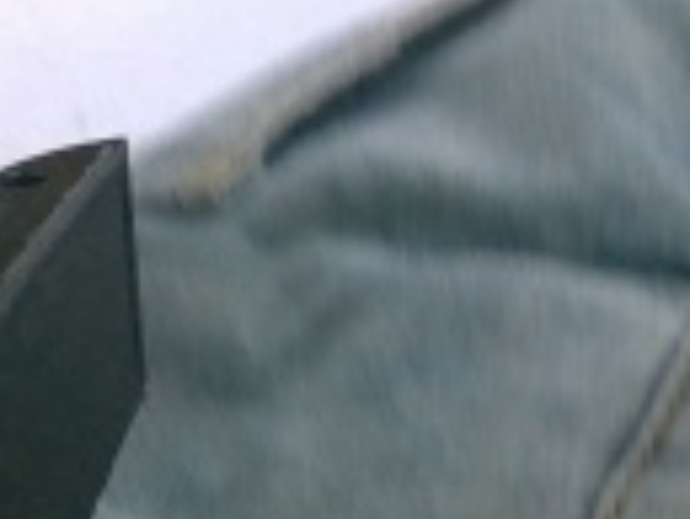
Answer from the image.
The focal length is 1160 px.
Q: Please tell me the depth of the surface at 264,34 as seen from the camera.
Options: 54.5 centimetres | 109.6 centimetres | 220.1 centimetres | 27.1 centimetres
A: 27.1 centimetres
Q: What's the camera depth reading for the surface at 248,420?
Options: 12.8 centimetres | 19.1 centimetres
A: 12.8 centimetres
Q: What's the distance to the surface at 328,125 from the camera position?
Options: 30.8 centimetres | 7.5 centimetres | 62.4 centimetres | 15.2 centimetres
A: 15.2 centimetres
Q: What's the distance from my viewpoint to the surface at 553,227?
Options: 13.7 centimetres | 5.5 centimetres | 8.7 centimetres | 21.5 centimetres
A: 13.7 centimetres
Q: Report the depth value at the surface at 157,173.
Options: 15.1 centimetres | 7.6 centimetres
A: 15.1 centimetres
